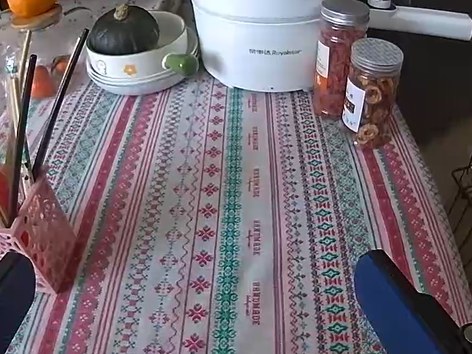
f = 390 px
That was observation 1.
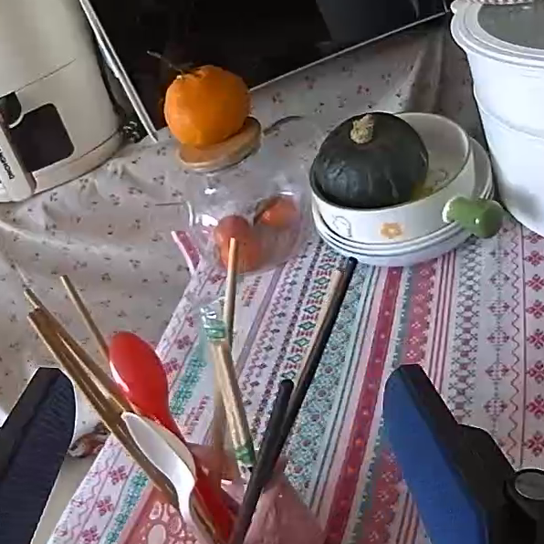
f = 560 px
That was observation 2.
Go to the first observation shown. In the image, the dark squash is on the left.
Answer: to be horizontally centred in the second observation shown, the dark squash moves left.
